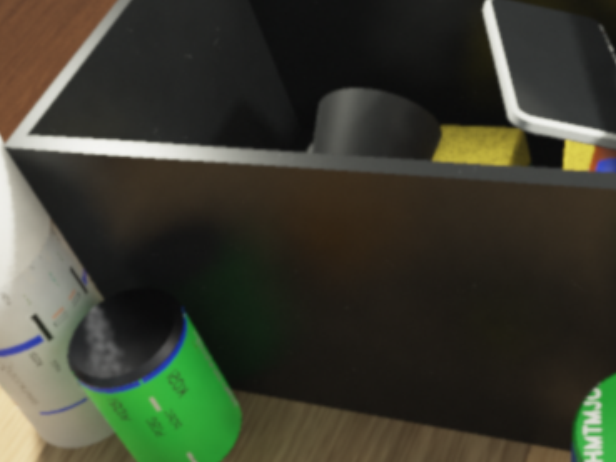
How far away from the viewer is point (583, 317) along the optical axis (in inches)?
21.12

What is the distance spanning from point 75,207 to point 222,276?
95 mm

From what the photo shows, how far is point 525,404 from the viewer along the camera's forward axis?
0.615 metres

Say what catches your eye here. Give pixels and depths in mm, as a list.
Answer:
- phone (563, 77): 569 mm

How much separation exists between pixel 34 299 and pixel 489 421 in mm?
278

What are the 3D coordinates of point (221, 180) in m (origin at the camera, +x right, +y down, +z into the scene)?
(-0.045, -0.026, 0.567)

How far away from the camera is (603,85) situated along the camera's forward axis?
571mm

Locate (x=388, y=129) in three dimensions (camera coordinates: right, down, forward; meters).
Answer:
(0.047, -0.060, 0.644)

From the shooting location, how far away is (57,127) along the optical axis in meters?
0.647

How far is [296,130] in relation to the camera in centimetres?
90.0

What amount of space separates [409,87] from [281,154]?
300 mm

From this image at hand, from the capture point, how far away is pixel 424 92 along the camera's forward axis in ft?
2.691

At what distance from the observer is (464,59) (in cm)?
78.0

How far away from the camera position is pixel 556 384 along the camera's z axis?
589 millimetres
